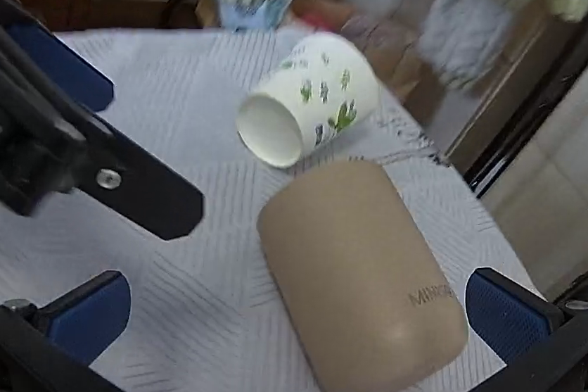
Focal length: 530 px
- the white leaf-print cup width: 2.2 inches.
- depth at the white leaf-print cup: 12.6 inches.
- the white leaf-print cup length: 3.8 inches.
